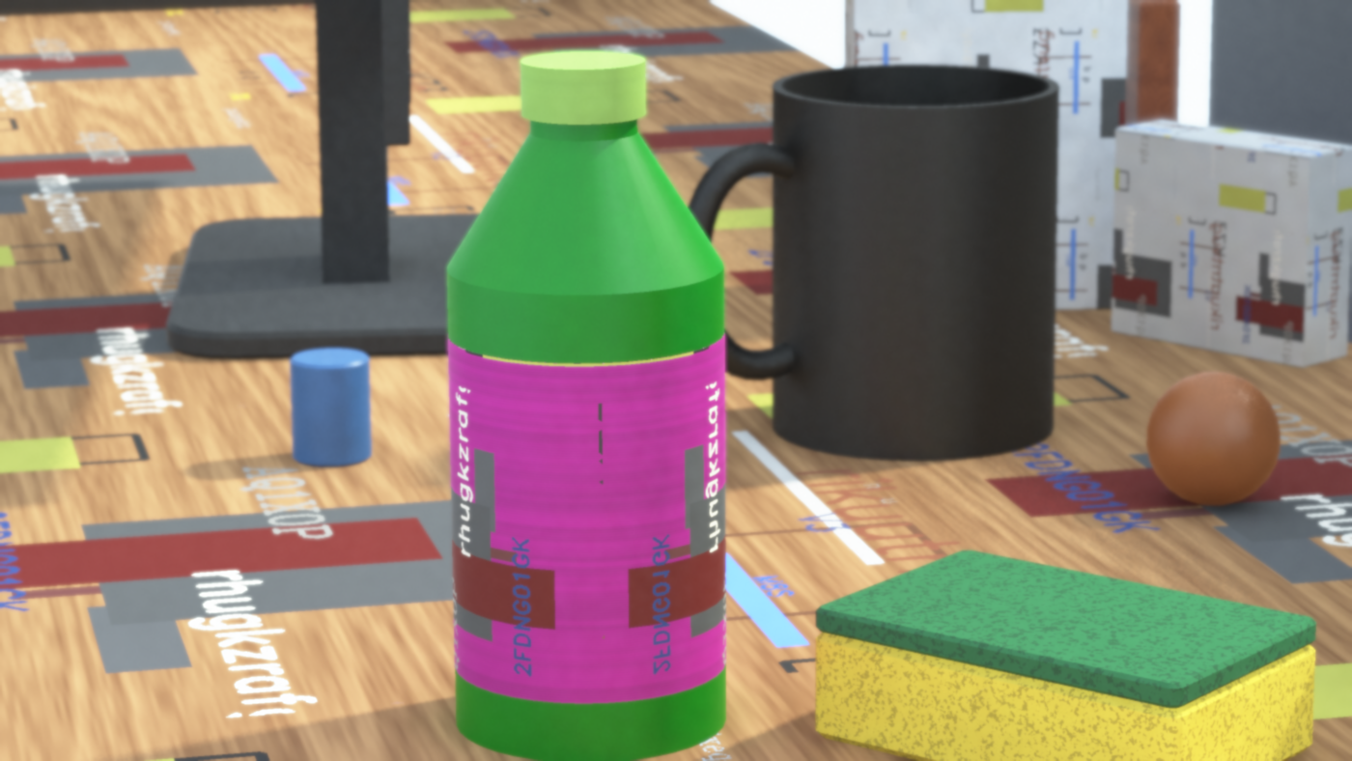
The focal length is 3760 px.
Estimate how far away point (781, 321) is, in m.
1.20
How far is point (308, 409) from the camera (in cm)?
117.3
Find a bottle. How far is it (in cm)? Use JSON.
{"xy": [587, 438], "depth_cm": 88.3}
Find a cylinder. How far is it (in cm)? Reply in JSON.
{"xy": [330, 408], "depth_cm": 117.1}
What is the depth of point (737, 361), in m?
1.19
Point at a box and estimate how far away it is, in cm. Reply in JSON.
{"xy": [1232, 241], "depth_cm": 131.1}
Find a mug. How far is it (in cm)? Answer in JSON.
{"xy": [906, 259], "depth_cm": 116.4}
